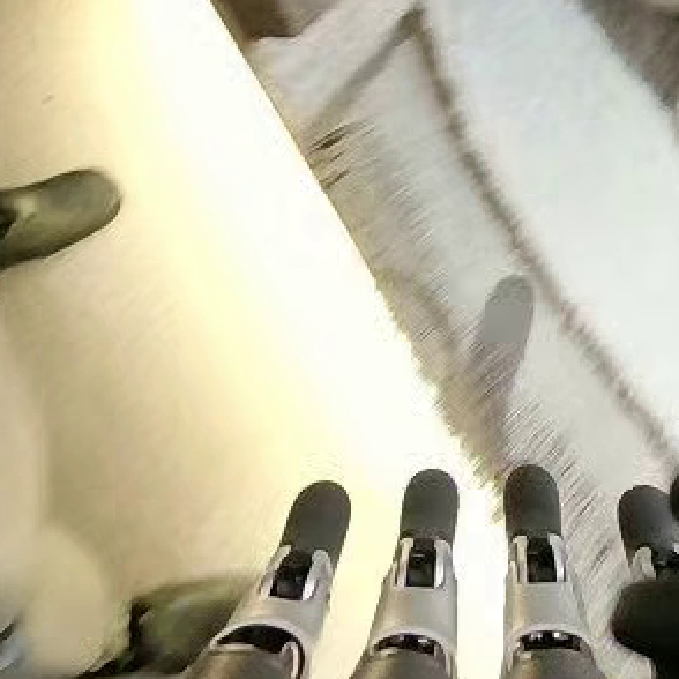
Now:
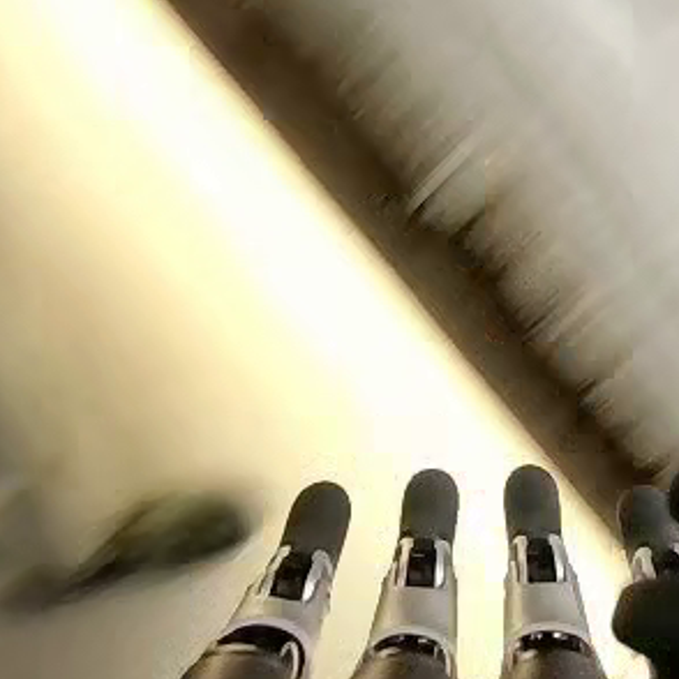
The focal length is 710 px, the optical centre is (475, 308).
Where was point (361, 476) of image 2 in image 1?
hidden
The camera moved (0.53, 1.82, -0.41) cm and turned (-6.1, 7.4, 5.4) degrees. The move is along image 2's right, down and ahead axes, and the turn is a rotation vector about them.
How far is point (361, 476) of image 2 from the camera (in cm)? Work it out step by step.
Match in image 1: hidden, so can't triangulate
Depth by eye ~ 59.1 cm
